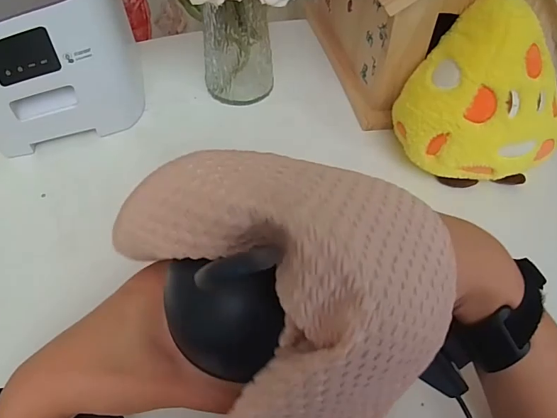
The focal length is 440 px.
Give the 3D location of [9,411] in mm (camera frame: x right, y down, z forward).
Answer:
(-138, 105, 179)

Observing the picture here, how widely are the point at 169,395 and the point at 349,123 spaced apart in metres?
0.347

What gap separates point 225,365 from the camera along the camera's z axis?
18.3 cm

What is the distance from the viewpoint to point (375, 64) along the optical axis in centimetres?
41.8

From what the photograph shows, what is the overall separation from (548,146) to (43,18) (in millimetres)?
479

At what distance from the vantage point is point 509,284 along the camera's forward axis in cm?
20.1

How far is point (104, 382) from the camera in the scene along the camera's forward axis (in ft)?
0.621

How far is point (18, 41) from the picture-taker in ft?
1.001

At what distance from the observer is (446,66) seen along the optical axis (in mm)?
355

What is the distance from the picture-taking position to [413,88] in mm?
375

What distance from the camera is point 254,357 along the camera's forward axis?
7.07 inches

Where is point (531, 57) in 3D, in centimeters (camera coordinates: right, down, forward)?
(22.5, -13.5, 31.8)

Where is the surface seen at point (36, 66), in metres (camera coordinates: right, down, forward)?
(-0.204, -0.134, 0.330)

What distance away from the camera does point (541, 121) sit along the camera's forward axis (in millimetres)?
357
